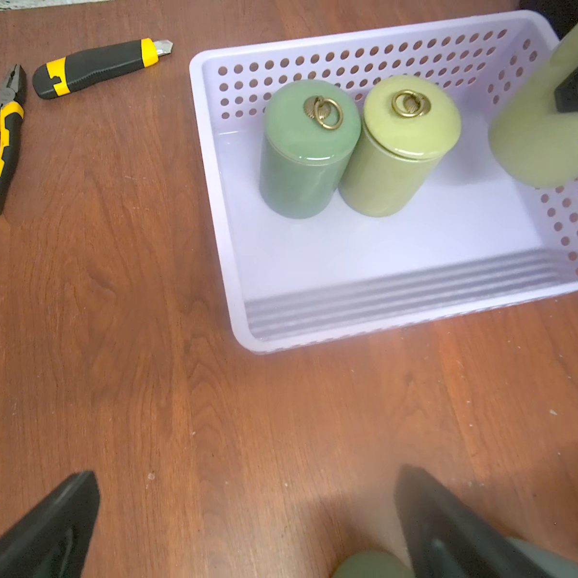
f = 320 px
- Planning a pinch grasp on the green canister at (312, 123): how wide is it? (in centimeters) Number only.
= 7.1
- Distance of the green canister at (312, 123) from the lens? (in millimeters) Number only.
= 255
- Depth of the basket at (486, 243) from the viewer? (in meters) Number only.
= 0.327
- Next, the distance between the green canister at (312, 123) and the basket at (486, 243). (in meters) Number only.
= 0.217
